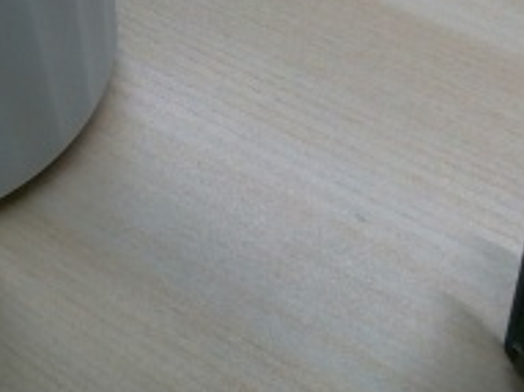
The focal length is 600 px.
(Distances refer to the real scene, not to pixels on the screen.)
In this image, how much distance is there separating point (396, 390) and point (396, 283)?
0.018m

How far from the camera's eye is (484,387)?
10.2 centimetres

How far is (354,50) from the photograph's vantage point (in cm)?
13.3

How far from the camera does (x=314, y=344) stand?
101mm

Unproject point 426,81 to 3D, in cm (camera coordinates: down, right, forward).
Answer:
(-2.4, 3.3, 13.1)

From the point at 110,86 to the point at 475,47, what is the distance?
0.078 metres

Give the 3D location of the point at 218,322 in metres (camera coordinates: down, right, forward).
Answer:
(0.021, -0.008, 0.100)

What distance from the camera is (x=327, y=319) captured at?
103 millimetres

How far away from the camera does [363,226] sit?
0.112 meters

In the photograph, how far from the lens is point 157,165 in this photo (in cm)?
11.2

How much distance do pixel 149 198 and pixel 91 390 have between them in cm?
3.6

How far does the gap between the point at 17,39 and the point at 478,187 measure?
3.43 inches

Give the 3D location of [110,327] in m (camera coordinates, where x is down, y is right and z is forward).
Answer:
(0.022, -0.025, 0.097)

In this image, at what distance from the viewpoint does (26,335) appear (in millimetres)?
94

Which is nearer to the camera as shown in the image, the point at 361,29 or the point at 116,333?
the point at 116,333

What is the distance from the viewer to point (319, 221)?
0.112 meters

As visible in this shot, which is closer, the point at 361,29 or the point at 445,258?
the point at 445,258

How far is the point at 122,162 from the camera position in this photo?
0.112m

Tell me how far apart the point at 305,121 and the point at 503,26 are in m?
0.053
